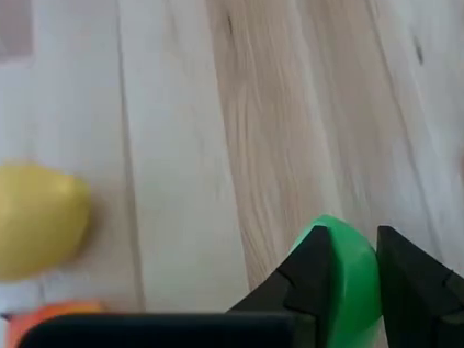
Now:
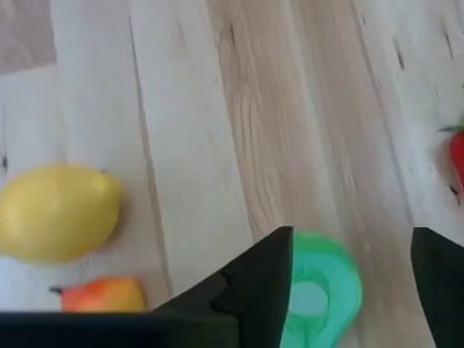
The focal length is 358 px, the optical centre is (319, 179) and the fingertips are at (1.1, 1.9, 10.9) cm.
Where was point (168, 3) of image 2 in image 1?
out of view
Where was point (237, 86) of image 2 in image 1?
[233, 81]
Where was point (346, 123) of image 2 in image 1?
[357, 124]
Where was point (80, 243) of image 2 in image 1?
[35, 257]
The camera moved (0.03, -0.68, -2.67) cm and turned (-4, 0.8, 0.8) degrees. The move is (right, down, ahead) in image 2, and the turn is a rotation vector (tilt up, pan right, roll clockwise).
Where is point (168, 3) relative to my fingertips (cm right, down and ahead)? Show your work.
In image 1: out of view, so can't triangulate
Depth by eye: about 19.5 cm
Right of the camera = (x - centre x) * depth / focal length = (168 - 319) * 19.5 / 358 = -8.2 cm
Down from the camera = (y - centre y) * depth / focal length = (3 - 179) * 19.5 / 358 = -9.6 cm
From the fingertips = (right, down, depth) - fingertips = (-8.2, -9.6, 19.5) - (1.1, 1.9, 10.9) = (-9.3, -11.5, 8.6) cm
Between the fingers? no
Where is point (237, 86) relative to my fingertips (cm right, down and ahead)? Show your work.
In image 1: (233, 81)
Lens distortion: small
Without the rotation = (233, 81) rotated by (4, -0.8, -0.8) degrees = (224, 54)
Parallax in y = 54 - 86 = -32 px
Pixels from centre = 54 - 179 = -125 px
Depth = (focal length * move down - pixels from centre * move ahead) / parallax = (358 * (-0.68) - (-125) * (-2.67)) / (-32) = (-243.44 - 333.75) / (-32) = -577.19 / (-32) = 18.0 cm
Right of the camera = (x - centre x) * depth / focal length = (237 - 319) * 18.0 / 358 = -4.1 cm
Down from the camera = (y - centre y) * depth / focal length = (86 - 179) * 18.0 / 358 = -4.7 cm
From the fingertips = (right, down, depth) - fingertips = (-4.1, -4.7, 18.0) - (1.1, 1.9, 10.9) = (-5.2, -6.6, 7.1) cm
Between the fingers? no
